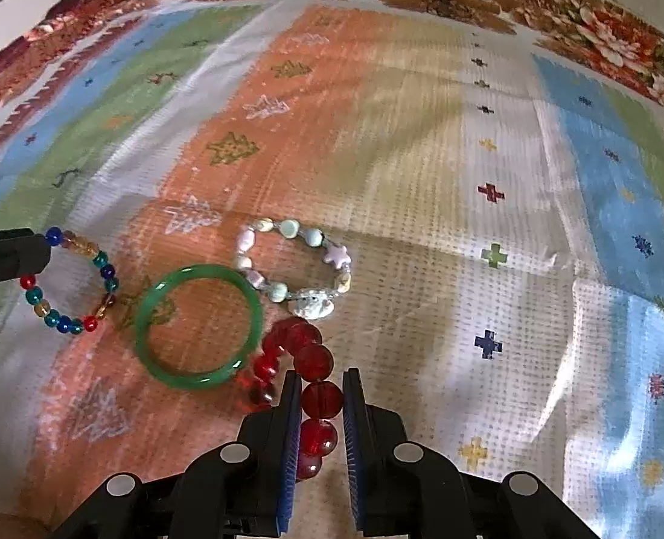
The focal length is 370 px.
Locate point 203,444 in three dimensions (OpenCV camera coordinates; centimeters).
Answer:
(-6.1, 8.2, 15.4)

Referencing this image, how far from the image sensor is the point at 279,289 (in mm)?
194

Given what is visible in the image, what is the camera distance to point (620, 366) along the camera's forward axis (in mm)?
168

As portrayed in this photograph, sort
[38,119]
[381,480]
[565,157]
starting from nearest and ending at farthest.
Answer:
1. [381,480]
2. [565,157]
3. [38,119]

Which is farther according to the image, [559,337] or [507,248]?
[507,248]

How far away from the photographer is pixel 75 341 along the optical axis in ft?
0.581

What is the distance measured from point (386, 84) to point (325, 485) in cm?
32.3

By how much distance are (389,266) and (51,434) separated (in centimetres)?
21.6

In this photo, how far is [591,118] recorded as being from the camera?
31.7 cm

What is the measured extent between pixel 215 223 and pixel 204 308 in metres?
0.058

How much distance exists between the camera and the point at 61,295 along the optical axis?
192 mm

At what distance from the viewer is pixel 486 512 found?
0.190ft

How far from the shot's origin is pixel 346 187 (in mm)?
237

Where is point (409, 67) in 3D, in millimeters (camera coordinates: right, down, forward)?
(79, -209, 336)

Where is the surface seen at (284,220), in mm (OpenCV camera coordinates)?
(-28, -30, 222)

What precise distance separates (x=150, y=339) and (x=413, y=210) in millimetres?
172

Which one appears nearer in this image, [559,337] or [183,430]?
[183,430]

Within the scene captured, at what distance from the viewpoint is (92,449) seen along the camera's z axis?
14.6 cm

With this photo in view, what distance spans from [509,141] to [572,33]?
47.3 cm

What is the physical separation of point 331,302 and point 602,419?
169 millimetres

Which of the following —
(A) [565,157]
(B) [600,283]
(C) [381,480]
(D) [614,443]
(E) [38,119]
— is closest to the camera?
(C) [381,480]

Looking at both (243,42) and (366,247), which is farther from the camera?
(243,42)

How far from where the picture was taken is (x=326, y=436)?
11.1cm
